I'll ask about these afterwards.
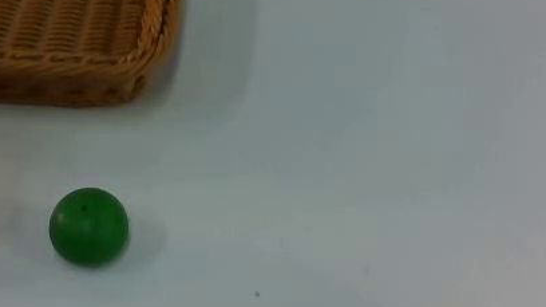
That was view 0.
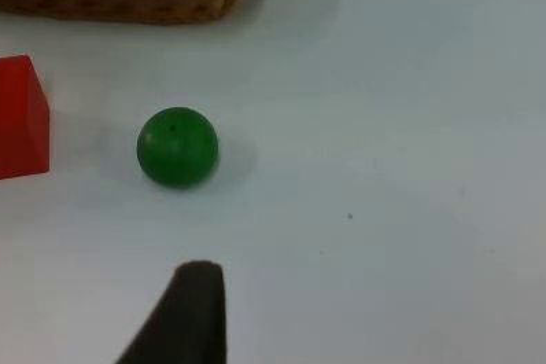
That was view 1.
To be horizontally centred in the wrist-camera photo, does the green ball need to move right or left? right
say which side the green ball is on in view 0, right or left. left
